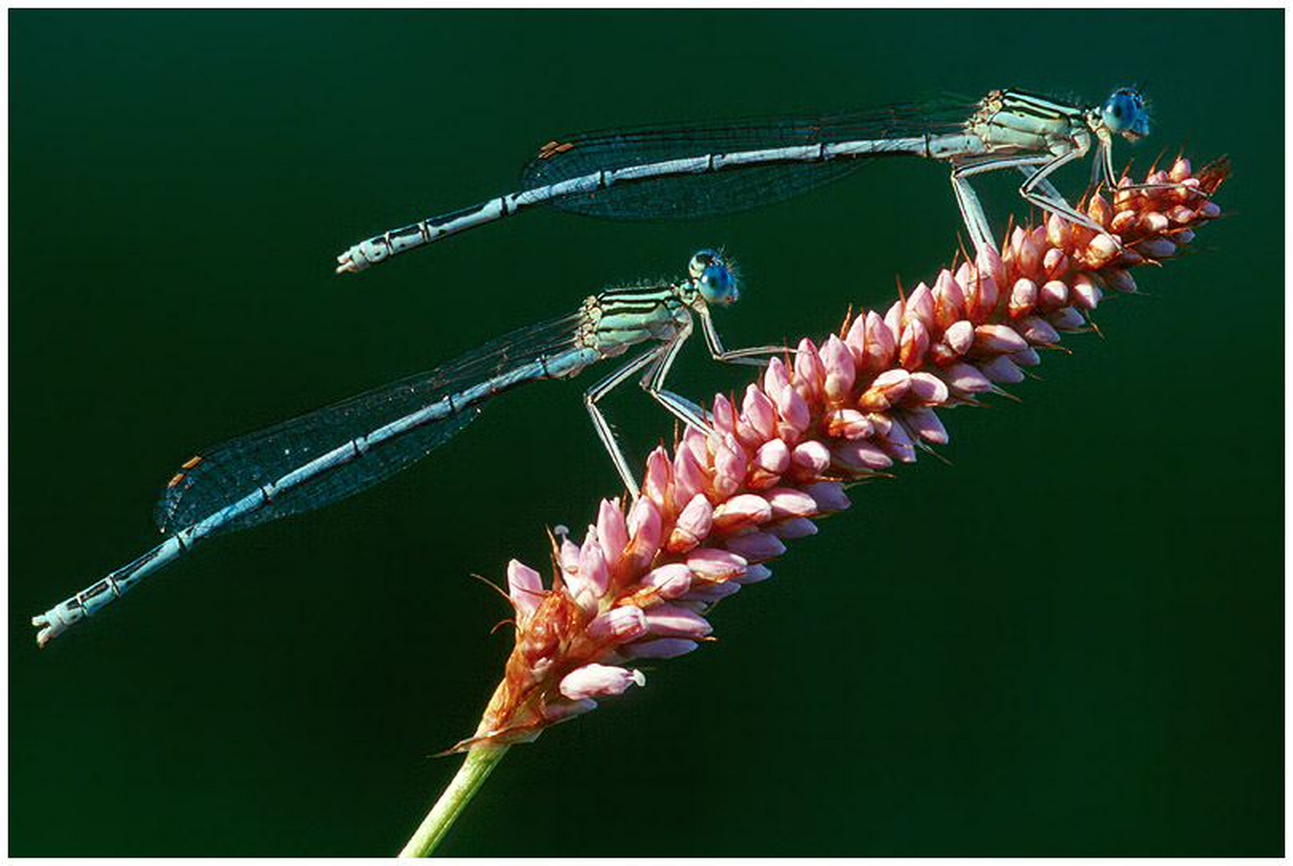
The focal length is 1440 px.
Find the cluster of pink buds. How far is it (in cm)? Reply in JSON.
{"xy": [810, 447], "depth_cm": 6.5}
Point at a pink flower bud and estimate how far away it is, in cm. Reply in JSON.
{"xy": [599, 681], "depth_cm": 6.1}
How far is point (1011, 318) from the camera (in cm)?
6.8
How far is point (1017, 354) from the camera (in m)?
0.07
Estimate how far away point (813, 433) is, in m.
0.07
